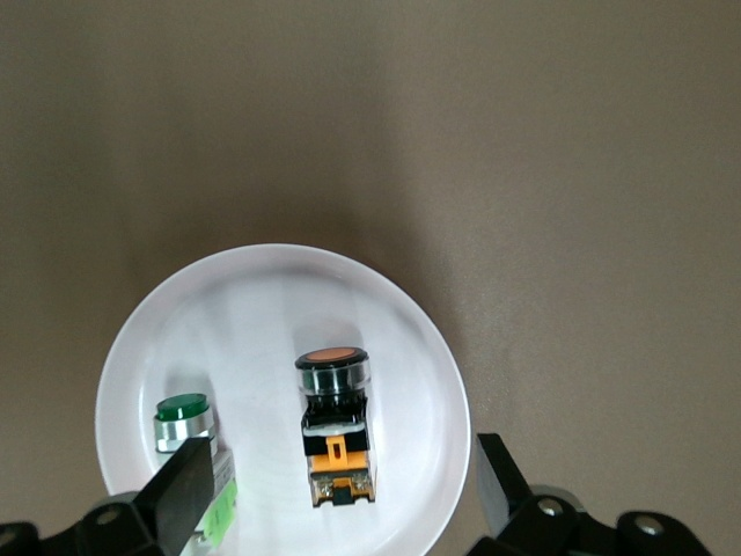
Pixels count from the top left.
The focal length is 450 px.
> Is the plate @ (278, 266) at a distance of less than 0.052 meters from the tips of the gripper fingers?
Nope.
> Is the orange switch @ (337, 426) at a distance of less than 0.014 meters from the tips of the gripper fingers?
Nope.
